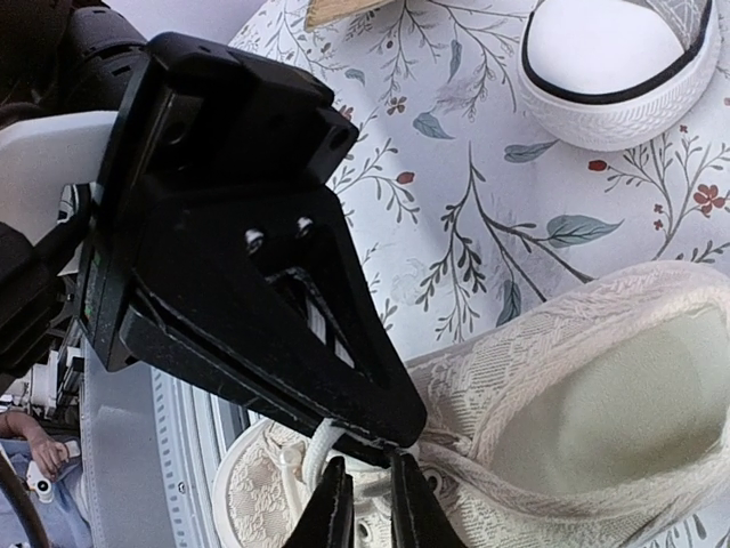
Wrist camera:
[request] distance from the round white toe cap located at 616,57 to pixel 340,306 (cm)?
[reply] 13
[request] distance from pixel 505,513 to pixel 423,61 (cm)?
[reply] 24
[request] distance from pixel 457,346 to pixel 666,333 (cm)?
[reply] 6
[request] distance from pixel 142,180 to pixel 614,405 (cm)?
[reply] 12
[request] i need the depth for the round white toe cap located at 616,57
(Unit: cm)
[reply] 10
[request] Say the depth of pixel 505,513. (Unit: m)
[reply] 0.07
